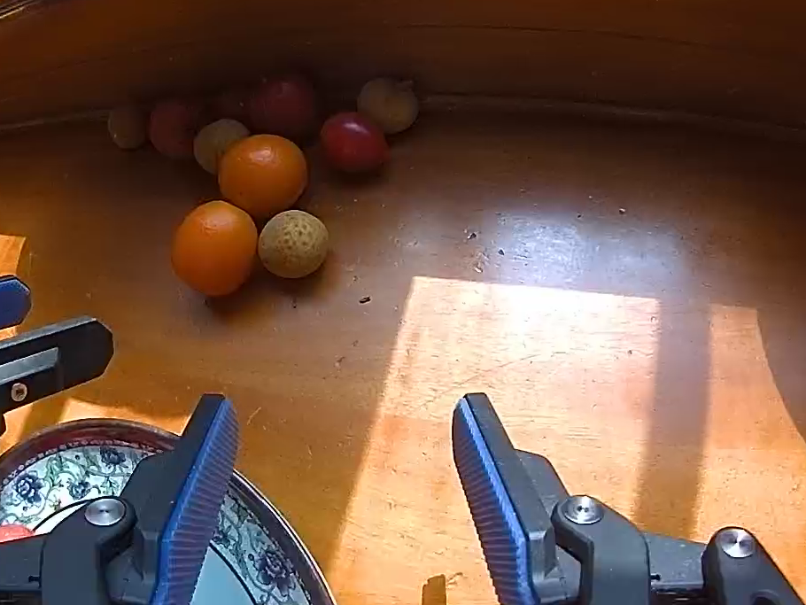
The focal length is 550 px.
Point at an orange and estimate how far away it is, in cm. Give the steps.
Position in the image: (215, 241)
Opposite edges: (193, 287), (237, 208)
Apparent span = √((237 - 193)² + (287 - 208)²) = 90 px
Actual span ≈ 3.3 cm
Distance from the camera = focal length · actual span / apparent span = 550 · 3.3 / 90 = 20.2 cm
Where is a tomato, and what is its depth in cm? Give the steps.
Position in the image: (353, 144)
Opposite edges: (322, 145), (385, 138)
Apparent span = √((385 - 322)² + (145 - 138)²) = 63 px
Actual span ≈ 2.5 cm
Distance from the camera = focal length · actual span / apparent span = 550 · 2.5 / 63 = 21.8 cm
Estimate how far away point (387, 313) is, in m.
0.190
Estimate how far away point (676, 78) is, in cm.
18.1
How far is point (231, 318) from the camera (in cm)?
20.4
